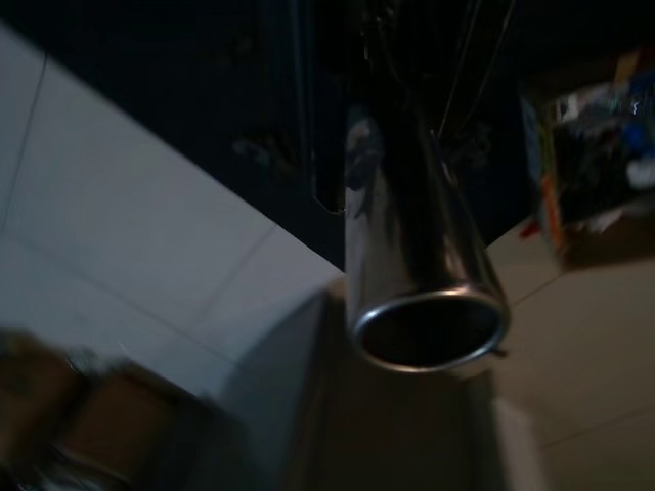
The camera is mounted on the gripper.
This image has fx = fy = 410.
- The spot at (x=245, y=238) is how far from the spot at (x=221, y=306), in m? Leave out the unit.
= 0.215
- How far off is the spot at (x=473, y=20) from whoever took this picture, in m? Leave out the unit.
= 0.059
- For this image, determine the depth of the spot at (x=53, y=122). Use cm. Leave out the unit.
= 81.2
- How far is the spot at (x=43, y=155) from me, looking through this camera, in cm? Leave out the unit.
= 85.5
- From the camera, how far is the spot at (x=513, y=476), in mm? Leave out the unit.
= 831
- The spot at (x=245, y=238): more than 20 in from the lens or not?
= yes
